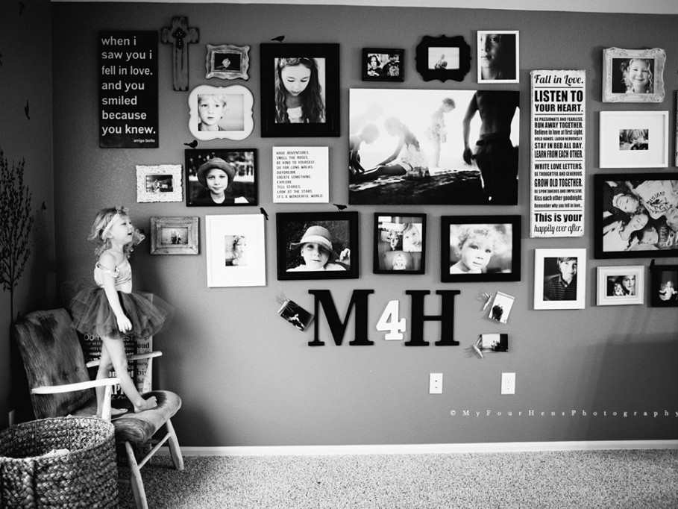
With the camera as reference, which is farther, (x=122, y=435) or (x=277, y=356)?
(x=277, y=356)

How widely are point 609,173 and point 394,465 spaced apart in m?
1.91

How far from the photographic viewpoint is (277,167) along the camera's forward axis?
291 centimetres

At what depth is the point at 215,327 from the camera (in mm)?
2974

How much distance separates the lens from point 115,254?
8.61 feet

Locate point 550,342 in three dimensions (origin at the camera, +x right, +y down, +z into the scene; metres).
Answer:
(1.14, 0.47, 3.07)

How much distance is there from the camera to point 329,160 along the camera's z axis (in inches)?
116

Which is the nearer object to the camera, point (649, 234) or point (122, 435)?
point (122, 435)

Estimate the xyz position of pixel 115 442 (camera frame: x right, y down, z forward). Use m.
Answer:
(-0.92, 0.78, 2.31)

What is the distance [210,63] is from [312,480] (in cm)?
214

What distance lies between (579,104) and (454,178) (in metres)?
0.76

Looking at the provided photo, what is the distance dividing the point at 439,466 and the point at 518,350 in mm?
743

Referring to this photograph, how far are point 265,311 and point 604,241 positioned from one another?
1.84 meters

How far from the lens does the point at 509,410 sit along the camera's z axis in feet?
10.1

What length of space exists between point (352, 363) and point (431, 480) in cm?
69

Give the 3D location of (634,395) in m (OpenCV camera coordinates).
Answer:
(1.62, 0.77, 3.13)

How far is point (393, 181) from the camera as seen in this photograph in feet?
9.66

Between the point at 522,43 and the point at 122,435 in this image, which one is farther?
the point at 522,43

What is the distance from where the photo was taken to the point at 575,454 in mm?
3050

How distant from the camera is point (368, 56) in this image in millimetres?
2908

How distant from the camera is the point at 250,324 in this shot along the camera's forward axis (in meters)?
2.98
